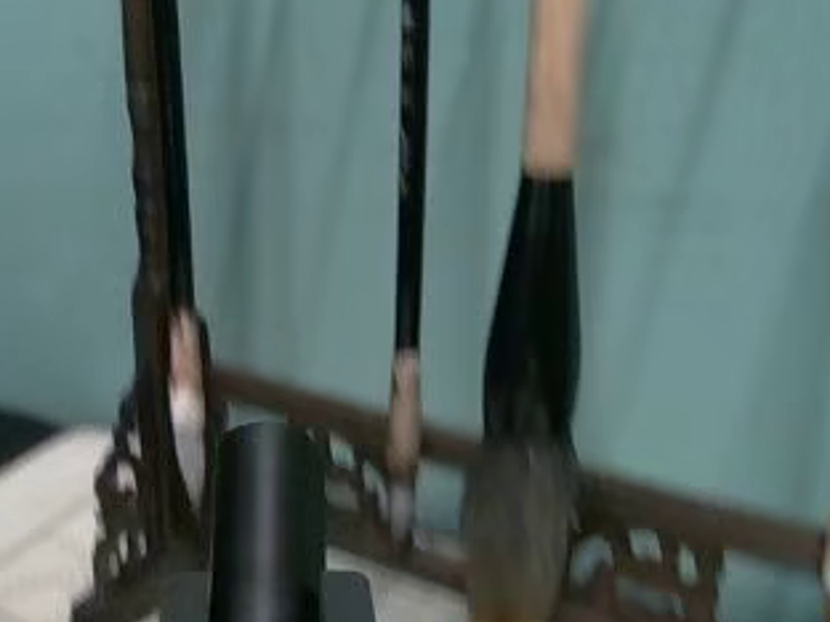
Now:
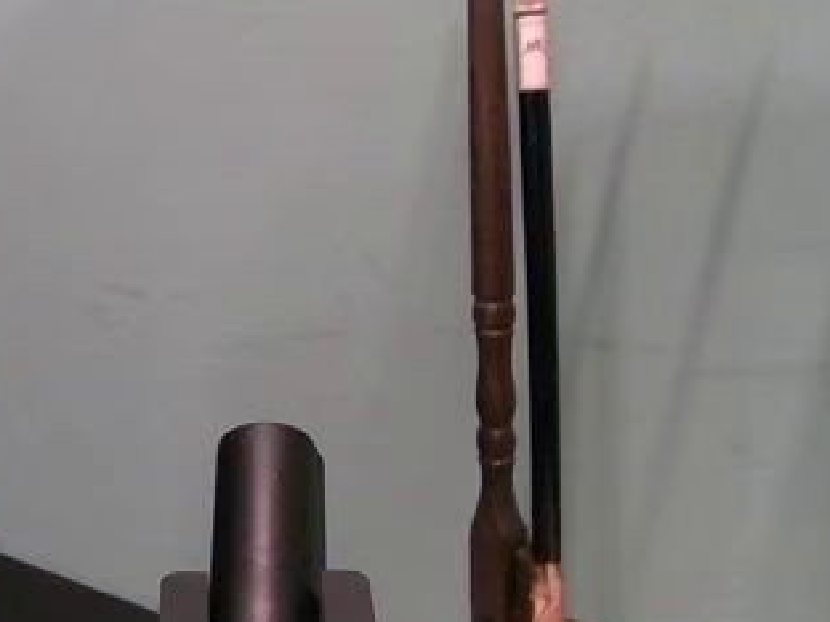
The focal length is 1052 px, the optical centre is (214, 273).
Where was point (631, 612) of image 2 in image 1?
[303, 357]
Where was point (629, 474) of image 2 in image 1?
[300, 241]
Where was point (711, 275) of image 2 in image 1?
[362, 64]
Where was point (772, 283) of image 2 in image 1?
hidden
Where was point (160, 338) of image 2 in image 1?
out of view
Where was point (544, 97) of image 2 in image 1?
out of view
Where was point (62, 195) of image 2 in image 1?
out of view
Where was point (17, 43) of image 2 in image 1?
out of view
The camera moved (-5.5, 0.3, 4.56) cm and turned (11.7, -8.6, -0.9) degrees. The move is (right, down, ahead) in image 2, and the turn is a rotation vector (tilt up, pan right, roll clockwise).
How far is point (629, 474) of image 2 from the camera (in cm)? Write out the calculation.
Same point in image 1: (300, 241)
Lens distortion: small
With the camera's turn undone = (300, 241) rotated by (-11.7, 8.6, 0.9) degrees = (464, 463)
Disparity in x = 464 - 629 = -165 px
Pixels from centre = 464 - 214 = 250 px
Depth = (focal length * move right - pixels from centre * move ahead) / disparity = (1052 * (-5.5) - 250 * 4.56) / (-165) = (-5786 - 1140) / (-165) = -6926 / (-165) = 42.0 cm
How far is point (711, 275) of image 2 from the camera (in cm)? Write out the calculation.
Same point in image 1: (362, 64)
Lens distortion: small
With the camera's turn undone = (362, 64) rotated by (-11.7, 8.6, 0.9) degrees = (525, 282)
Disparity in x = 525 - 711 = -186 px
Pixels from centre = 525 - 214 = 311 px
Depth = (focal length * move right - pixels from centre * move ahead) / disparity = (1052 * (-5.5) - 311 * 4.56) / (-186) = (-5786 - 1418.16) / (-186) = -7204.16 / (-186) = 38.7 cm
